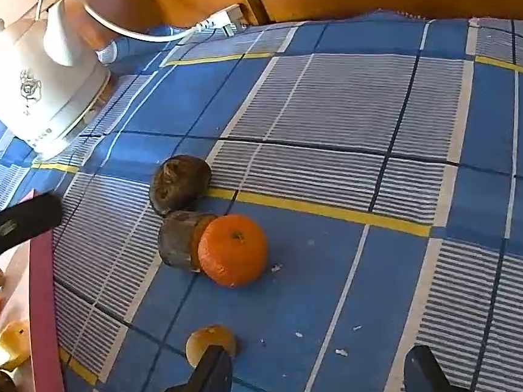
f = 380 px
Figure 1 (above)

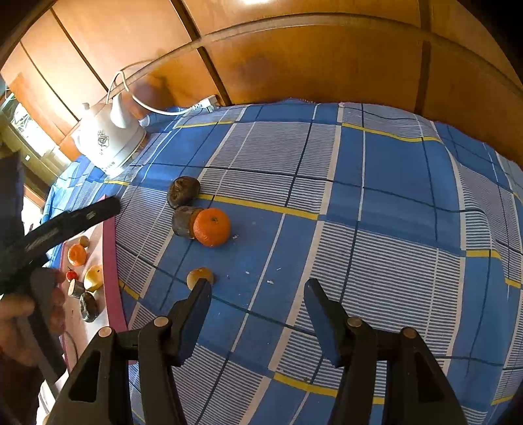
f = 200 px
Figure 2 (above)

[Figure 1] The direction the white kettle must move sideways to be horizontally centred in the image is right.
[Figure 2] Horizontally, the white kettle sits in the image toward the left.
